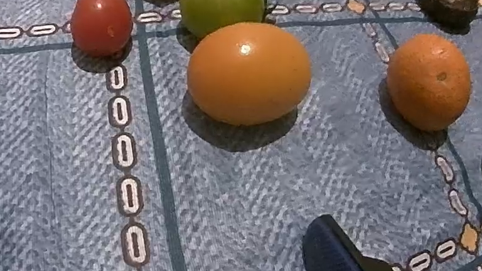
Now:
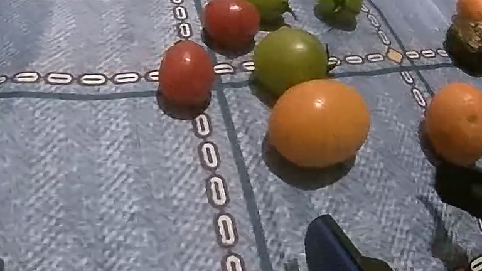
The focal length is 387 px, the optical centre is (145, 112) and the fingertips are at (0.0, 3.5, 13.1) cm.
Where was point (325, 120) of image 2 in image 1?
[252, 68]
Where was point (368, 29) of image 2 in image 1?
out of view
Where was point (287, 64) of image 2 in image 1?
[216, 8]
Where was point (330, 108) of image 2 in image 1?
[259, 54]
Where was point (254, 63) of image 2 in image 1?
[181, 9]
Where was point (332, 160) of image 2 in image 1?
[264, 116]
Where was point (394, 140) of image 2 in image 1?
[348, 97]
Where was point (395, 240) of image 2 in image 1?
[343, 215]
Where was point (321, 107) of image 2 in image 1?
[247, 53]
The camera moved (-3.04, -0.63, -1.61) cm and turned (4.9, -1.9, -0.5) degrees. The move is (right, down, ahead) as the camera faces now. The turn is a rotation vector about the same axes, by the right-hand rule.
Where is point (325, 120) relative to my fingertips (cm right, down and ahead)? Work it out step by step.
Same point in image 1: (252, 68)
Lens distortion: too large to triangulate
Estimated depth ≈ 13.0 cm
Right of the camera ≈ 6.5 cm
Down from the camera ≈ 0.3 cm
From the fingertips = (right, down, depth) − fingertips = (6.5, 0.3, 13.0) − (0.0, 3.5, 13.1) = (6.5, -3.2, -0.1) cm
Would closing now pinch that exact spot? no
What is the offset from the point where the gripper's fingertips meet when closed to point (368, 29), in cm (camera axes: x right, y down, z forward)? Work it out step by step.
Same point in image 1: out of view, so can't triangulate
Estimated depth ≈ 21.0 cm
Right of the camera ≈ 14.0 cm
Down from the camera ≈ -5.2 cm
From the fingertips = (right, down, depth) − fingertips = (14.0, -5.2, 21.0) − (0.0, 3.5, 13.1) = (14.0, -8.7, 7.9) cm
Would closing now pinch that exact spot? no
